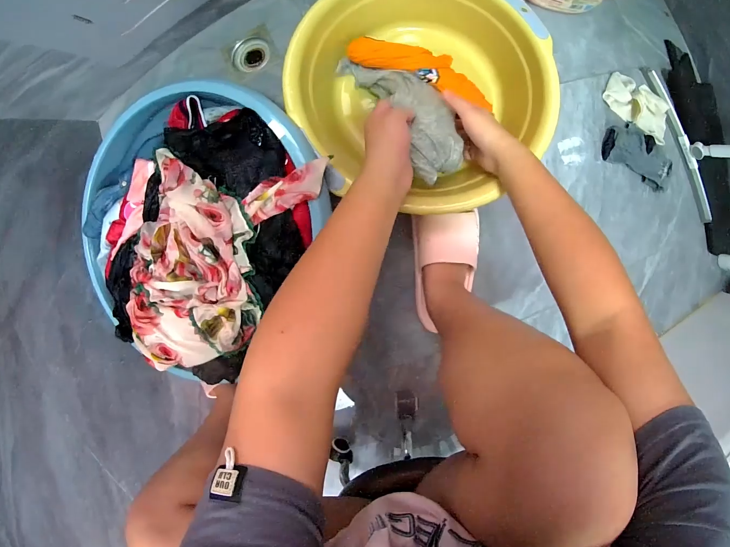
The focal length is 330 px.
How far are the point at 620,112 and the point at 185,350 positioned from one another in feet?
2.807

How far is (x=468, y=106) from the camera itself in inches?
14.27

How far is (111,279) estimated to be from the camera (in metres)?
0.430

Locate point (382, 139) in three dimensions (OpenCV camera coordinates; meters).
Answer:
(0.017, -0.136, 0.319)

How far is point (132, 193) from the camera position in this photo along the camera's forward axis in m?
0.397

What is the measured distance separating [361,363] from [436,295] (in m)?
0.296

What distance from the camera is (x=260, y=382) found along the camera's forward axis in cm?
23.1

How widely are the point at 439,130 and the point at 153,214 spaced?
40.3cm

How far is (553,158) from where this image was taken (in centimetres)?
49.4

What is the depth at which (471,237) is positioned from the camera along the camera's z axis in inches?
19.66

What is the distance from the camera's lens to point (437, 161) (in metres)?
0.396

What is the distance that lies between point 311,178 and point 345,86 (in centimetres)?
23.2

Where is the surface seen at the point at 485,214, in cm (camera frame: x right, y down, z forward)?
(20.8, -10.2, 54.5)

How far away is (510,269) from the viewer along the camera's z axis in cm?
56.5

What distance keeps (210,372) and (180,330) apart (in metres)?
0.100

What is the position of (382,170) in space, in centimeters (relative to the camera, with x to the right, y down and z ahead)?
(1.6, -10.1, 31.6)

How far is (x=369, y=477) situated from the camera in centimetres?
52.0

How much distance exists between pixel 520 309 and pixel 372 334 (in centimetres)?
30.7
